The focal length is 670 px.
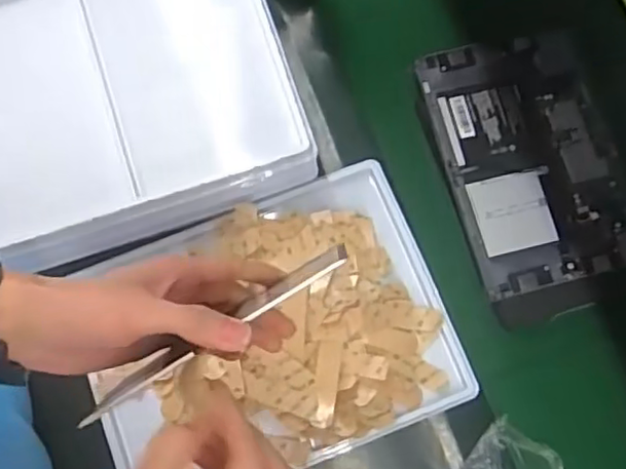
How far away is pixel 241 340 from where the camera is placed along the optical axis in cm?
35.4

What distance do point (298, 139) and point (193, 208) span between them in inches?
4.58

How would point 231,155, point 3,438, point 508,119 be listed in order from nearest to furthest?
1. point 3,438
2. point 231,155
3. point 508,119

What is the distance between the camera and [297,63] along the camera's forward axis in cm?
67.7

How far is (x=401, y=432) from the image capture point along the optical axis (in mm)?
618

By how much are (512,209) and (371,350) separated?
0.19m

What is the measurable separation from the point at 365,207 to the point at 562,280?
0.644ft

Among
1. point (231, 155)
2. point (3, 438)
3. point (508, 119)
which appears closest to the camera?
point (3, 438)

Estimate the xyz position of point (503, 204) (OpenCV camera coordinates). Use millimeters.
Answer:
(182, -29, 638)

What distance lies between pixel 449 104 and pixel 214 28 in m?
0.24

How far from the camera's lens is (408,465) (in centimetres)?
60.6

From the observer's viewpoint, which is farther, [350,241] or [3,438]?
[350,241]

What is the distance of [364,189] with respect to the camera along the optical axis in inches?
25.22

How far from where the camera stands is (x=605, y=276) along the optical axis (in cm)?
62.5

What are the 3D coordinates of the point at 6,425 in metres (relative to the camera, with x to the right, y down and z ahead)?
(-0.228, 0.142, 0.495)

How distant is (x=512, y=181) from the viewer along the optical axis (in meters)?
0.64

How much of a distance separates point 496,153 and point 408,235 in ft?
0.40

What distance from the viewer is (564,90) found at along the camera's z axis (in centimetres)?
66.7

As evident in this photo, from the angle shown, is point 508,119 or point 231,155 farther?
point 508,119

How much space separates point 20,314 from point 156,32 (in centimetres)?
35.1

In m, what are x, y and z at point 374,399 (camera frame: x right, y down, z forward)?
(0.055, 0.147, 0.593)

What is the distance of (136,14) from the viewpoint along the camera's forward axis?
62.1 cm
